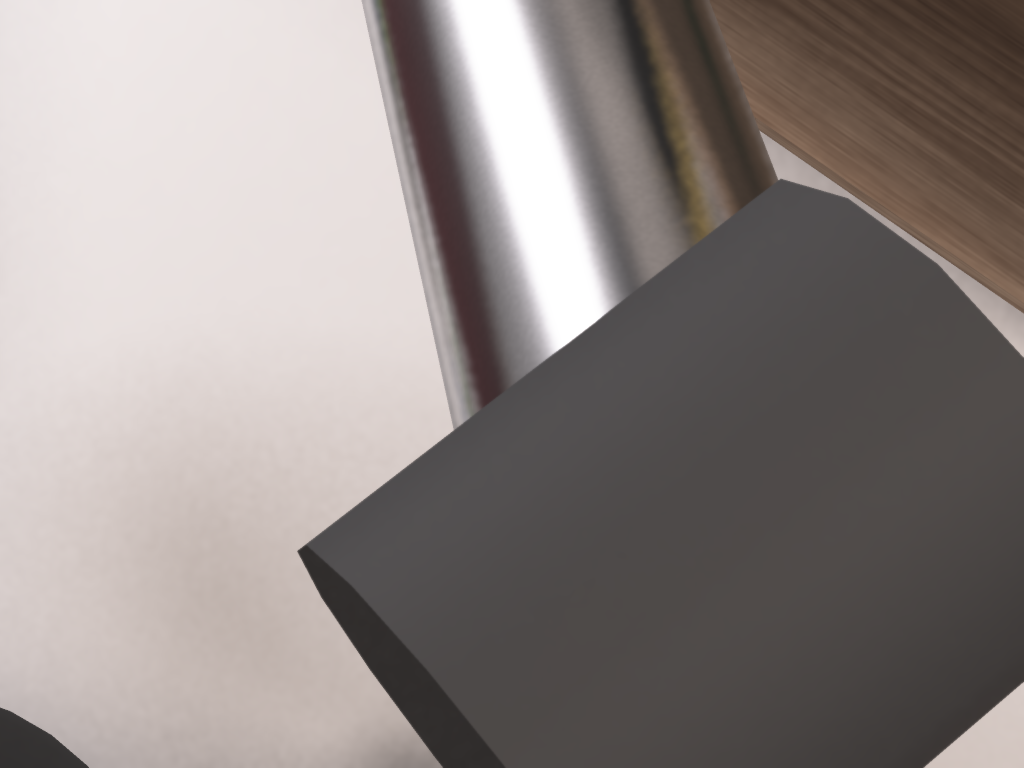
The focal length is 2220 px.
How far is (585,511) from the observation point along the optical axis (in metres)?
0.214

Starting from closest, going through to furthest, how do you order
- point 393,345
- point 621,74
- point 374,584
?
1. point 374,584
2. point 621,74
3. point 393,345

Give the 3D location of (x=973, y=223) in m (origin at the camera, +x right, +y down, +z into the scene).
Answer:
(0.160, -0.056, 0.772)

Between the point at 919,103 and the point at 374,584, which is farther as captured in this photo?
the point at 919,103

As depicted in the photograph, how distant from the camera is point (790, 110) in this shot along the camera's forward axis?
2.572 ft

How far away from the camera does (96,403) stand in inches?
29.71

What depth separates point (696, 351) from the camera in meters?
0.222

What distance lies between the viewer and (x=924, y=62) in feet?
2.594

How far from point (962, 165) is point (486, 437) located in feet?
1.905

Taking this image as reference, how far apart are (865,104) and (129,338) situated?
270 mm

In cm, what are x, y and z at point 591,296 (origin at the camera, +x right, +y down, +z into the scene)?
(0.9, -0.9, 24.0)

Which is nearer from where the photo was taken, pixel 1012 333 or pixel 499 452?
pixel 499 452

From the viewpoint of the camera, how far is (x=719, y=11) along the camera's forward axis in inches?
31.31

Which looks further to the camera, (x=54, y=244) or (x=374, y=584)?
(x=54, y=244)

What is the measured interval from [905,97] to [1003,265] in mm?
70

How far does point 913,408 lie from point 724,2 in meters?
0.598

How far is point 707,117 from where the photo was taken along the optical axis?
26.2 cm

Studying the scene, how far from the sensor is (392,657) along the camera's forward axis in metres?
0.228

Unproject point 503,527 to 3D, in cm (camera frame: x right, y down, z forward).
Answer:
(-0.1, 1.4, 21.5)

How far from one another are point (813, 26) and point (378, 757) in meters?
0.300

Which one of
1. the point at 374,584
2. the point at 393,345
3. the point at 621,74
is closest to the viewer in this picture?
the point at 374,584

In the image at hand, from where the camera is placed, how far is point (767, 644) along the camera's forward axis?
0.211m

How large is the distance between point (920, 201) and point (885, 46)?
0.197ft
